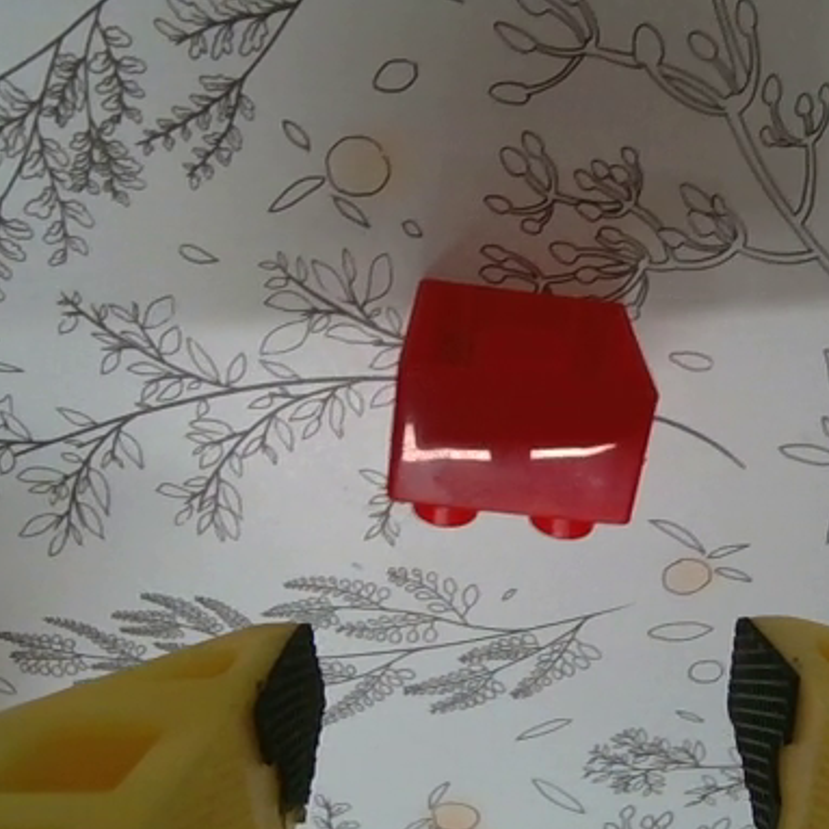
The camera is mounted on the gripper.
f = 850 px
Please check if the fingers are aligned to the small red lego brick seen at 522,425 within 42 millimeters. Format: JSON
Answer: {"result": true}
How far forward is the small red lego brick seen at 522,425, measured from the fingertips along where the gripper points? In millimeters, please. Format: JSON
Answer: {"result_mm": 17}
